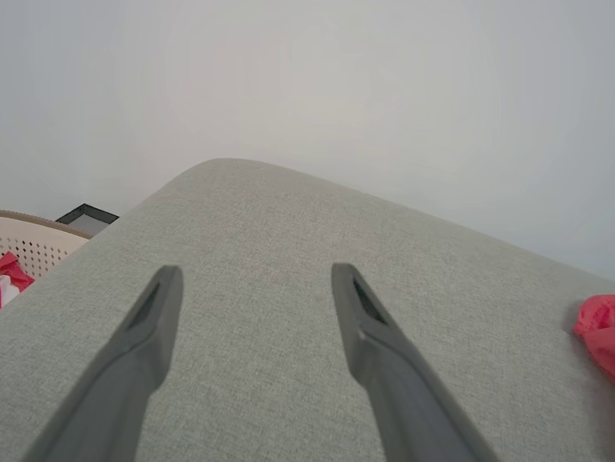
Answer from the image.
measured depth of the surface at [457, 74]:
0.577 metres
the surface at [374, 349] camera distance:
0.076 metres
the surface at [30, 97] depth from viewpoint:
0.621 metres
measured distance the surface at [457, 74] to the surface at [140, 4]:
0.536 metres
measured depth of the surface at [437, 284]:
0.362 metres
